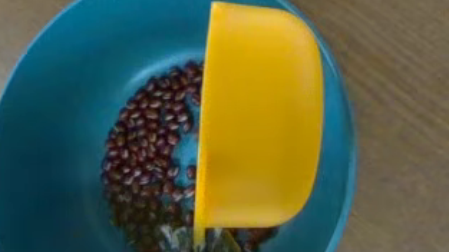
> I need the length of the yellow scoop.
Approximately 4.8 cm.
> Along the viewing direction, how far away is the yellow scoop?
Maybe 9.4 cm.
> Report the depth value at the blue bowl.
Maybe 24.9 cm.
